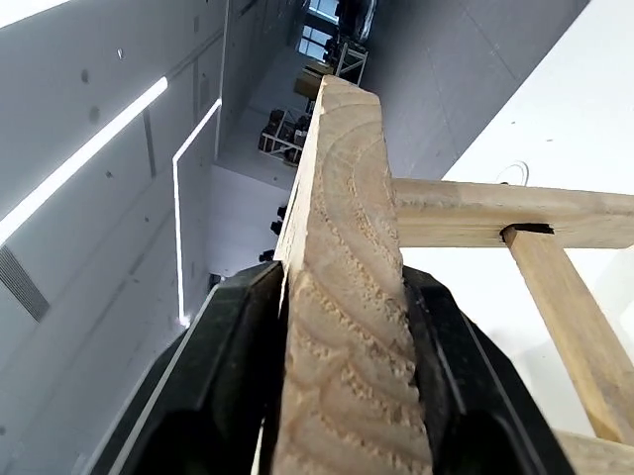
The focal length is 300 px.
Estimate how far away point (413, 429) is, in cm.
6.1
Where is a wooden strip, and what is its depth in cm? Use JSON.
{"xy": [597, 363], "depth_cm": 11.9}
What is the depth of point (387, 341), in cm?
6.7
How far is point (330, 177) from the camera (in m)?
0.096
